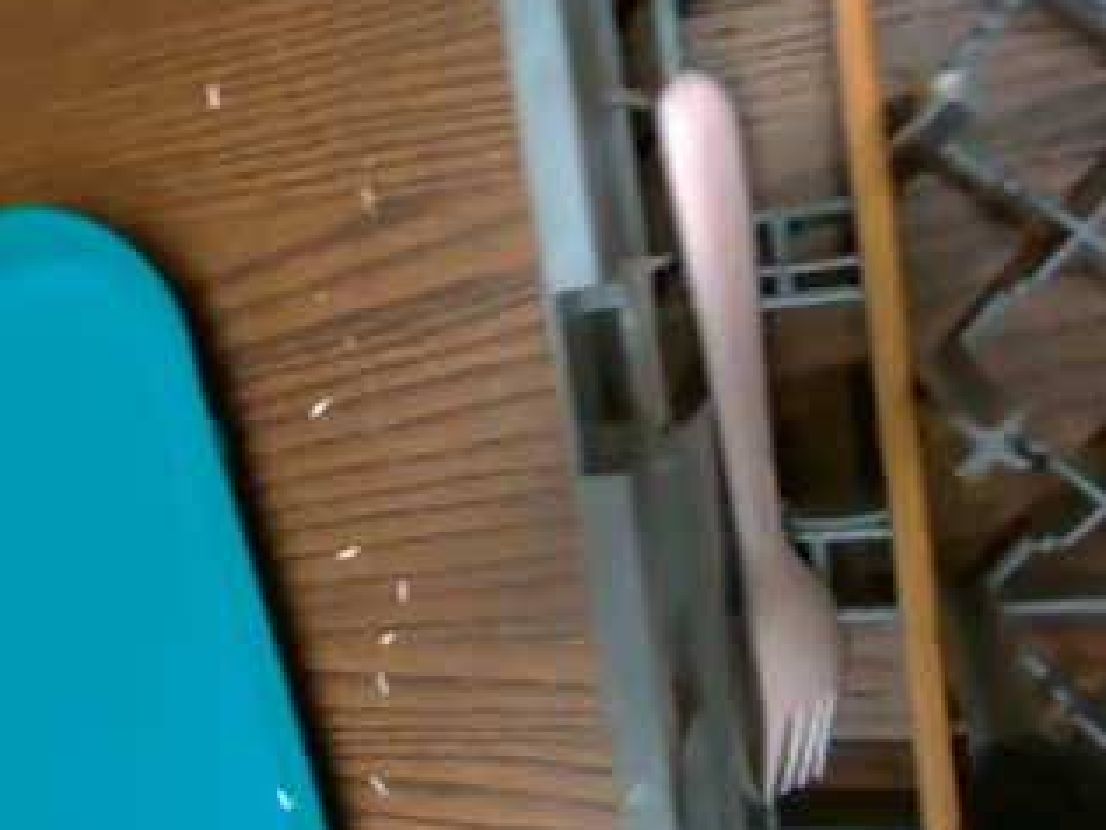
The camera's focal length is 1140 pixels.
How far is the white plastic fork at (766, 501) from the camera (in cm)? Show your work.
Physical size ≈ 15.6 cm
Edge pixels: (696, 70), (812, 778)
Apparent size = √((812 - 696)² + (778 - 70)²) = 717 px
Distance from the camera = focal length · physical size / apparent size = 1140 · 15.6 / 717 = 24.8 cm
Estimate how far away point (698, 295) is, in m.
0.237
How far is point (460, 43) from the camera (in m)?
0.280
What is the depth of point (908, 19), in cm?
24.6
